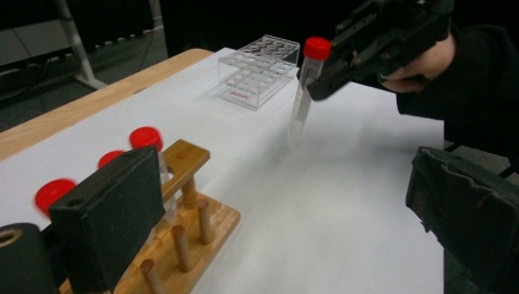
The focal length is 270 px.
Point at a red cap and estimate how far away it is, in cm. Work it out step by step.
Location: (317, 45)
Opposite edges: (305, 44), (330, 51)
Size in pixels = sqrt((330 - 305)^2 + (51 - 44)^2) = 26 px
Real size: about 2.1 cm
Distance = focal length * real size / size in pixels = 270 * 2.1 / 26 = 21.8 cm
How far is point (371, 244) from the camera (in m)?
0.274
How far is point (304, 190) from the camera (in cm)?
32.6
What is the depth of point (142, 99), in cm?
46.0
